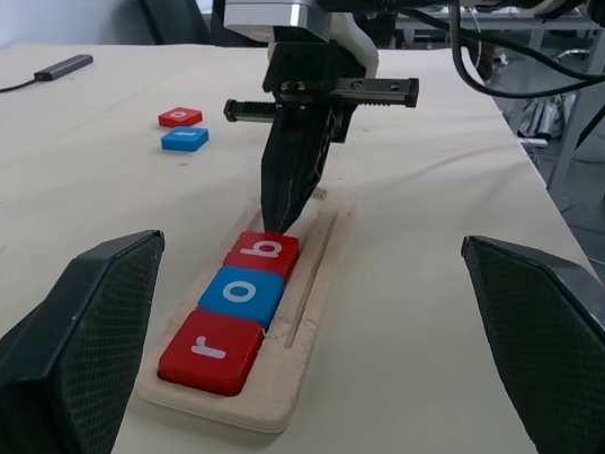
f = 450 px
**In this image, is the surface at (279, 112) over 200 mm away from the camera?**
Yes.

**What is the depth value of the surface at (68, 312)? [mm]**
63 mm.

**Distance between the surface at (68, 312) and the surface at (257, 357) please
[mm]**
109 mm.

**Tell me how far into the scene the surface at (210, 258) sits, measured from the camera. [mm]**
226 mm.

**Determine whether the surface at (130, 285) or the surface at (287, 168) is closer to the camera.**
The surface at (130, 285).

**Tell me how far into the scene the surface at (72, 403) sits, measured from the camera. [mm]**
60 mm.

**need distance the surface at (72, 403) to the surface at (210, 258)
[mm]**
167 mm.

